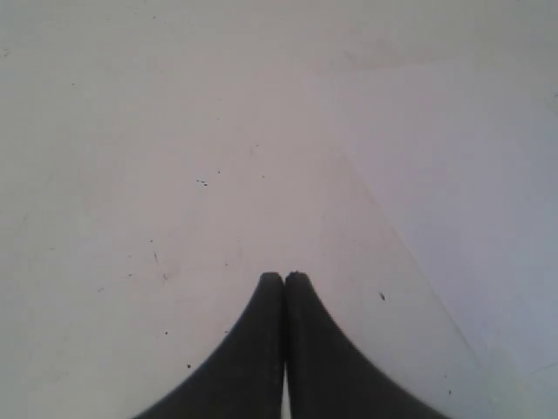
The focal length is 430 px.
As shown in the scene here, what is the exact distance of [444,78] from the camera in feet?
1.421

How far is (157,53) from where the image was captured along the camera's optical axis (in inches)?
16.97

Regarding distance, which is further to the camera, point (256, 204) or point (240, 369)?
point (256, 204)

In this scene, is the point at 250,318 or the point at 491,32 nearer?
the point at 250,318

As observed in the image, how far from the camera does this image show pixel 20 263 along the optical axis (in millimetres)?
256

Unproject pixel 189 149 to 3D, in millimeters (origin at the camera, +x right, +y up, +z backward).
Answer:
(-69, 31, -333)

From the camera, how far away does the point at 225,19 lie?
0.493 metres

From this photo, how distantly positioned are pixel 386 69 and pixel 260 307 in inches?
15.37

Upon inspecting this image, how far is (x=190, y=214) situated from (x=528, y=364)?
215 mm

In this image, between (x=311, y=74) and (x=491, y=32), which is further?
(x=491, y=32)

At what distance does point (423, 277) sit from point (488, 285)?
40 mm

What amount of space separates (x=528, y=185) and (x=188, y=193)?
0.841 ft

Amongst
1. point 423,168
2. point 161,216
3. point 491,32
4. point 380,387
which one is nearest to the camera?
point 380,387

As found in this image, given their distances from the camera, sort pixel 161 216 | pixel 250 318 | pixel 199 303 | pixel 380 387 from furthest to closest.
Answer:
pixel 161 216 > pixel 199 303 > pixel 250 318 > pixel 380 387

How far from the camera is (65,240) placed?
0.268 meters

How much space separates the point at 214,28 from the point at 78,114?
194mm

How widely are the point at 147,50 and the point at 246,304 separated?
0.302 meters

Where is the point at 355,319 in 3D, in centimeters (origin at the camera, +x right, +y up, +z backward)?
(4.3, -7.3, -24.3)

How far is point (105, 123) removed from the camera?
1.144 feet

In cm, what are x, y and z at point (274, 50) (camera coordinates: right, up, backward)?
(-0.4, 14.6, -45.0)

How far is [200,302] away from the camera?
0.244 meters

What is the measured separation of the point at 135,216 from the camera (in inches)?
11.17

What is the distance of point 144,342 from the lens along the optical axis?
227 mm
